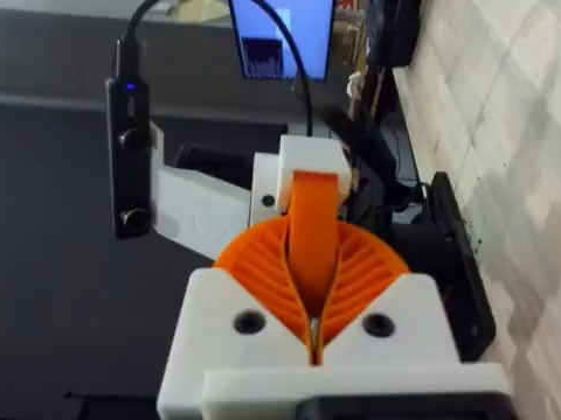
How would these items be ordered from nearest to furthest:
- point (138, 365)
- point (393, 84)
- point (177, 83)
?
point (393, 84) < point (138, 365) < point (177, 83)

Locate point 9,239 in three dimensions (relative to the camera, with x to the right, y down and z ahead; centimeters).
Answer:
(-147.4, 16.2, 240.8)

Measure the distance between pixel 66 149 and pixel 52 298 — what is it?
113.3cm

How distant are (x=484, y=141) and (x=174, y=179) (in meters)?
0.27

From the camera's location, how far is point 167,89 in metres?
3.22

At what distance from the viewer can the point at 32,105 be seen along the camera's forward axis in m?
3.15

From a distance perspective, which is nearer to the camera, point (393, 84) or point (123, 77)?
point (123, 77)

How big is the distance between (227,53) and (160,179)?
9.660 feet

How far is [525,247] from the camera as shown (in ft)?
0.99

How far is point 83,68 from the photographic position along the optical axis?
9.788ft

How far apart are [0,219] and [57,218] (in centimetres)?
30.6

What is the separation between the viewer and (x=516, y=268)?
310mm

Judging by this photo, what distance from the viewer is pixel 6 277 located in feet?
7.39

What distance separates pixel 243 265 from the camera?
0.13 metres

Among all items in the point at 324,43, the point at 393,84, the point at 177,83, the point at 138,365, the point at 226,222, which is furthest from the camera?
the point at 177,83

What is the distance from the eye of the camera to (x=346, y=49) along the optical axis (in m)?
2.00

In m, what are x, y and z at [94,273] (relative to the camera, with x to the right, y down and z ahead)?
(-0.967, 0.332, 2.278)

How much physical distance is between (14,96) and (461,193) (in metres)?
3.48

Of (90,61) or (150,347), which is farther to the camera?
(90,61)

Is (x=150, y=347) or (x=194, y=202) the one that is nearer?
(x=194, y=202)

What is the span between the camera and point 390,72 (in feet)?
4.53

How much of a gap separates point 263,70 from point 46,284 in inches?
60.82

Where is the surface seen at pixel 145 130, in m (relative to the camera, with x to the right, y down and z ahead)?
(-0.099, -0.059, 0.320)
